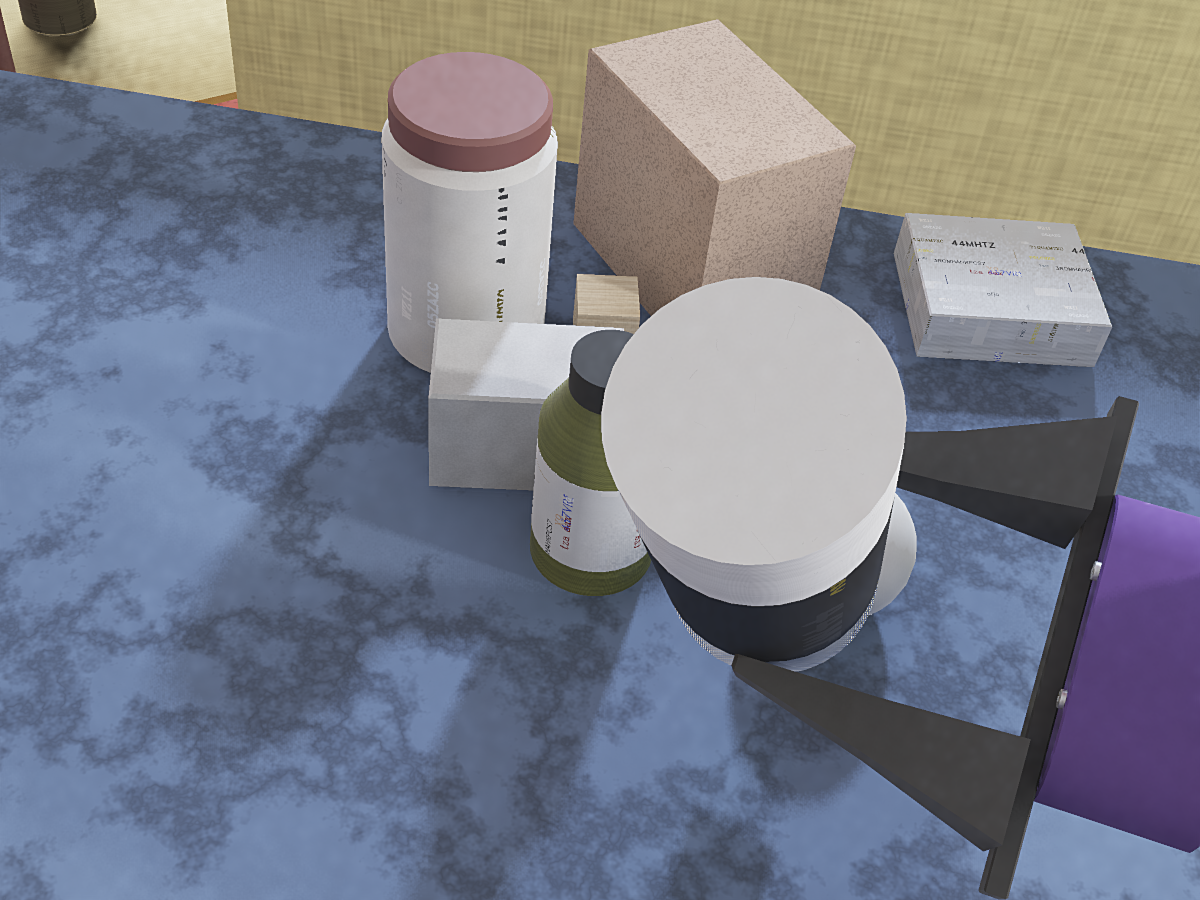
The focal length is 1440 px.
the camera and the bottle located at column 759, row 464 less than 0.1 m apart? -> nope
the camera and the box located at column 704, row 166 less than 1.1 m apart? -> yep
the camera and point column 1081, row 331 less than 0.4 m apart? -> nope
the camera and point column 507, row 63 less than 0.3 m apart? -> nope
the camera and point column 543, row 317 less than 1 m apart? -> yep
